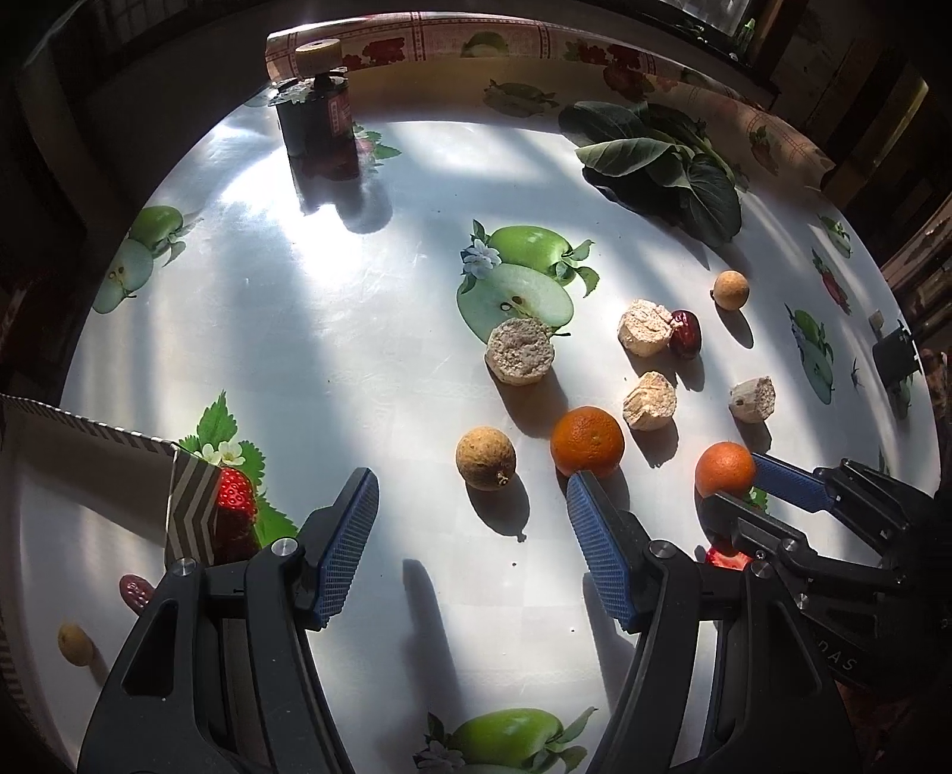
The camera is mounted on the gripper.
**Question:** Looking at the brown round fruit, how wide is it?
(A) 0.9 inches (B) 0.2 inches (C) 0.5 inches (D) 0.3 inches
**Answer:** A

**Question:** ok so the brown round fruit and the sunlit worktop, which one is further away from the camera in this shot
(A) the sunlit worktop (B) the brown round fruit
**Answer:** A

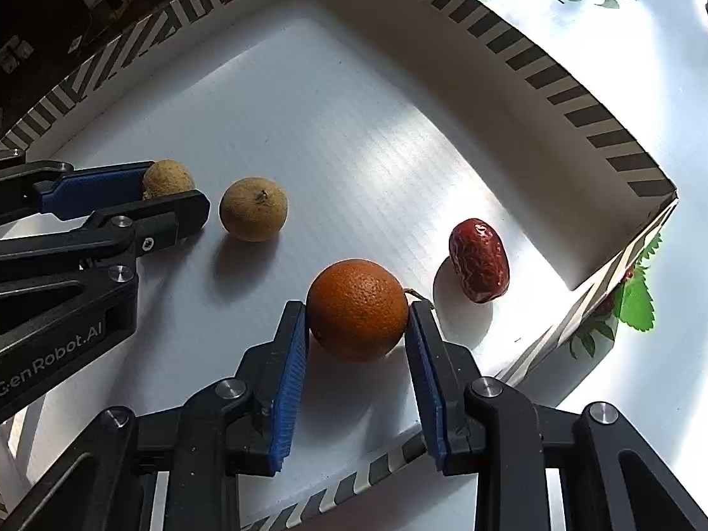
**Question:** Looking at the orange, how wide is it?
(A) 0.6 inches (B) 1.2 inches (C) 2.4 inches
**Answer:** B

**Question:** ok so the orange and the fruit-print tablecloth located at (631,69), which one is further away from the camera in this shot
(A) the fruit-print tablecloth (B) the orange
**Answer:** A

